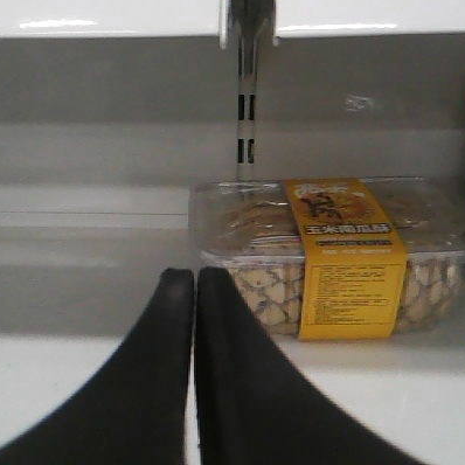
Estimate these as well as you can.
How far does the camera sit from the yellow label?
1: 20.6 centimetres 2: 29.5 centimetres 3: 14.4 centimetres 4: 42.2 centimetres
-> 4
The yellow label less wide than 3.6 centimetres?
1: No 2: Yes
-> 1
